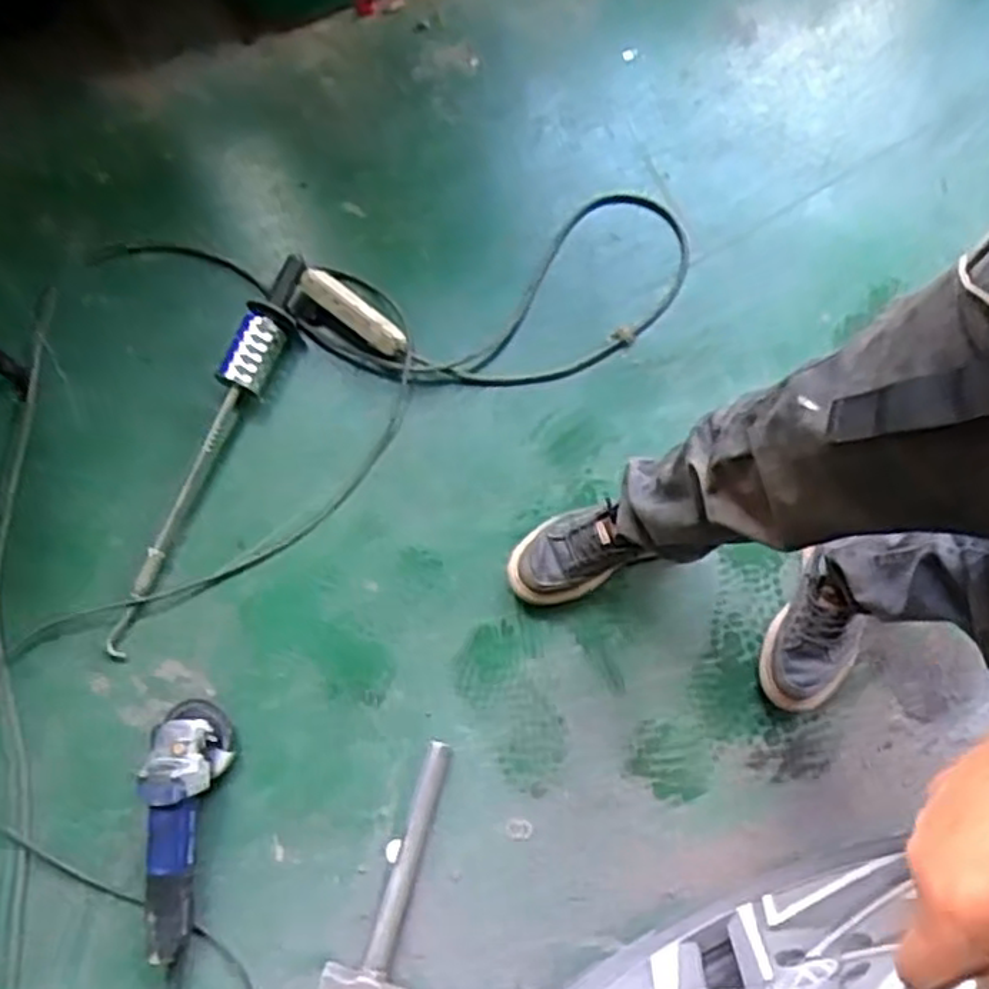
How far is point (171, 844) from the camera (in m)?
1.018
